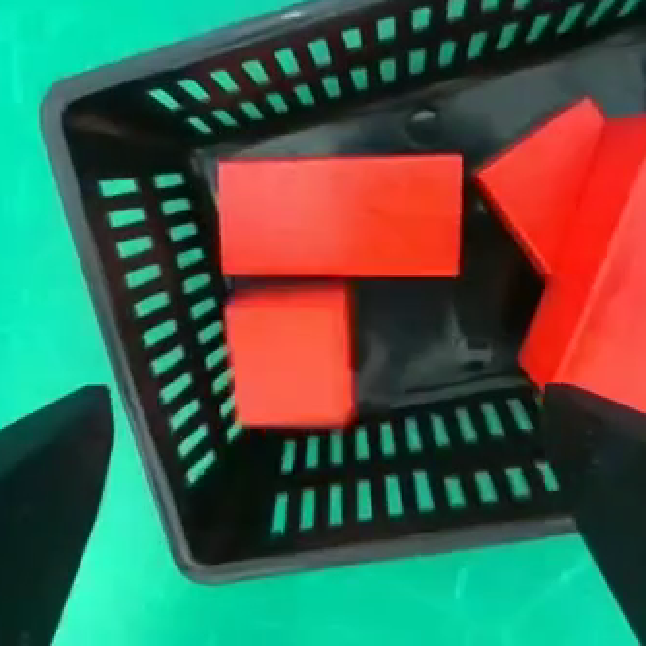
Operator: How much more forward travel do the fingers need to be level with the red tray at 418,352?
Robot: 7.0 cm.
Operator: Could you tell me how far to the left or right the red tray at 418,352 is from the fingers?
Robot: 3.2 cm right.
